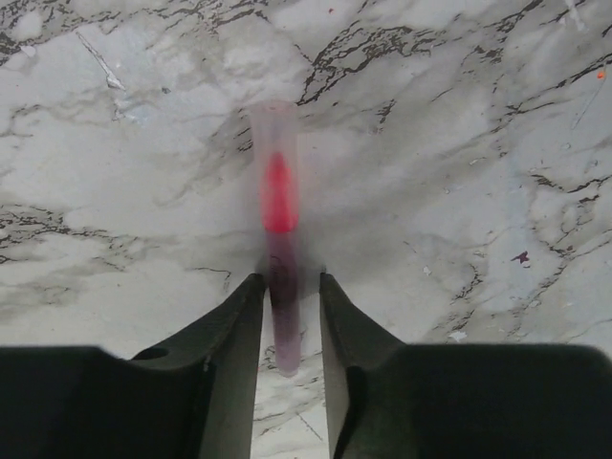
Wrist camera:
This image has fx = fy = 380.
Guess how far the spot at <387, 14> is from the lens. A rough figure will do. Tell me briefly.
The distance from the camera to the spot at <387, 14> is 4 inches.

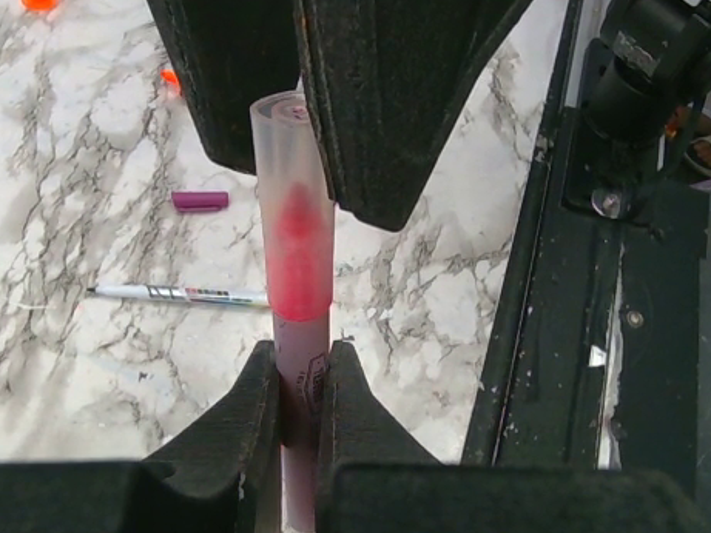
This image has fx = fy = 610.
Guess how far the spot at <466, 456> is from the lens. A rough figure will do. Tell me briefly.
The distance from the camera to the spot at <466, 456> is 15 inches.

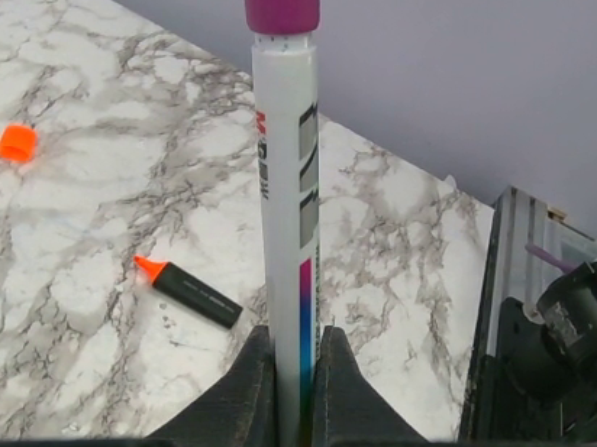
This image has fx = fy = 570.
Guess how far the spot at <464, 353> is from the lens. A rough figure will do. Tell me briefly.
The distance from the camera to the spot at <464, 353> is 21 inches.

